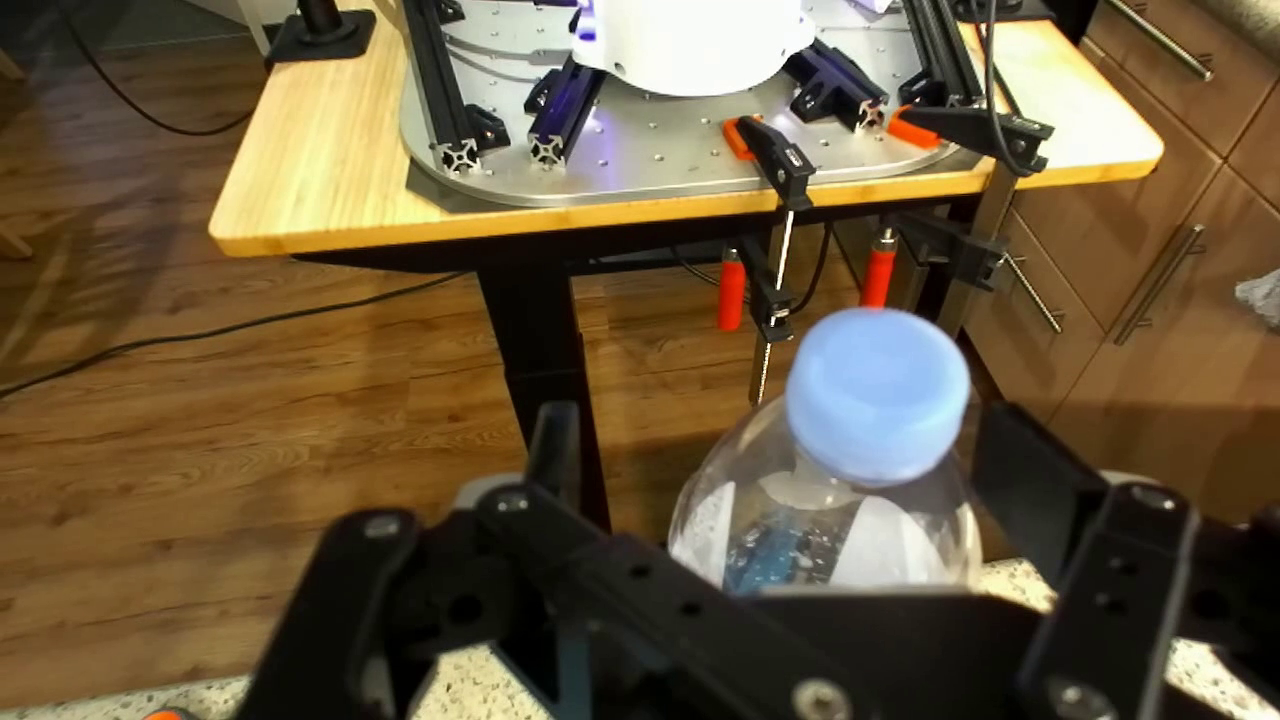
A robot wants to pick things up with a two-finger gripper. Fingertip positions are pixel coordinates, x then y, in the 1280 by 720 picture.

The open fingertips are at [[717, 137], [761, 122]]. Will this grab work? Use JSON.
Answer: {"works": false, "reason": "off_balance"}

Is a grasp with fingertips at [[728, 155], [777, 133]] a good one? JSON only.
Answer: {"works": true}

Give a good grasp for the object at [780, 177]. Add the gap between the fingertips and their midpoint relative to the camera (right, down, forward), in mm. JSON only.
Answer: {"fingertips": [[734, 167], [821, 173]], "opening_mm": 58, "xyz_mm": [90, -128, 493]}

